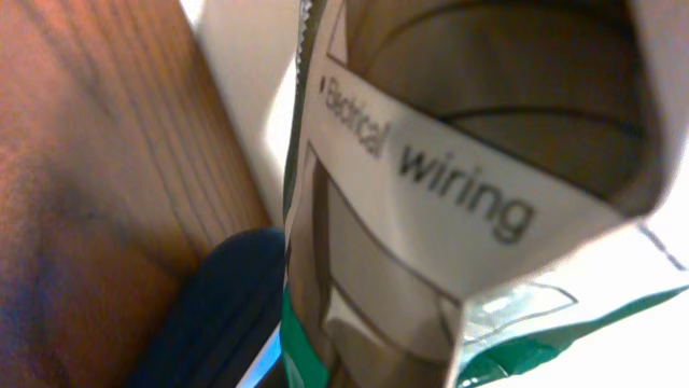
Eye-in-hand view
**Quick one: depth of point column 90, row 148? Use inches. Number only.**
5.5

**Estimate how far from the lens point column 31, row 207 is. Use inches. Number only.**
4.7

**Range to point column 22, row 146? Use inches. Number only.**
4.7

